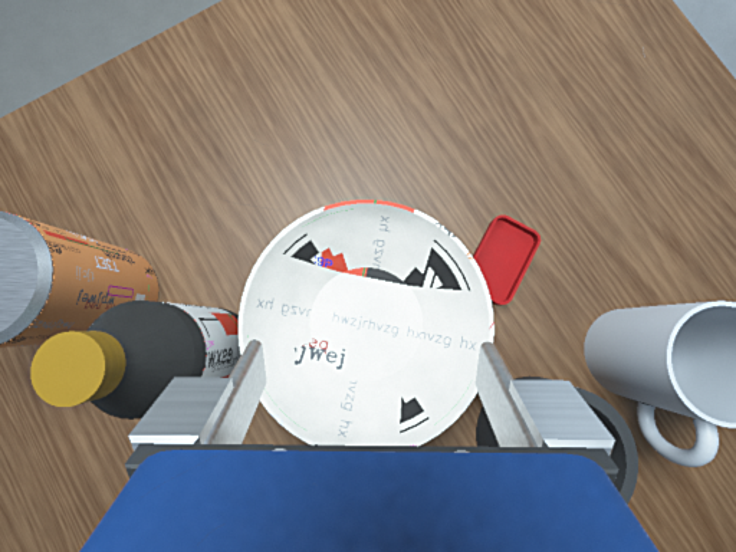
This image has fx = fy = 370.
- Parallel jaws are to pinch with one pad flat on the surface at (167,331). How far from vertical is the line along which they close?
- ~59°
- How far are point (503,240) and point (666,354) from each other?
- ~13.2 centimetres
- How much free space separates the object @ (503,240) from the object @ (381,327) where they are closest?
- ~2.4 centimetres
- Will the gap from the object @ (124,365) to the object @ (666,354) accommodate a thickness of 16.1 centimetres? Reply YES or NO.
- YES
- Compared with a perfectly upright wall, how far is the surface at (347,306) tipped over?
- ~90°
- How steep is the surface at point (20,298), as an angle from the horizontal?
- ~0°
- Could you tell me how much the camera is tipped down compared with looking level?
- ~83°
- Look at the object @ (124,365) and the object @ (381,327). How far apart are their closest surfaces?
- ~0.8 centimetres
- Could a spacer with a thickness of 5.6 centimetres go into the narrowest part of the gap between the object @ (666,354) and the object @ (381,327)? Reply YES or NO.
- YES
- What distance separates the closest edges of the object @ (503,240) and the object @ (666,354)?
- ~6.8 centimetres
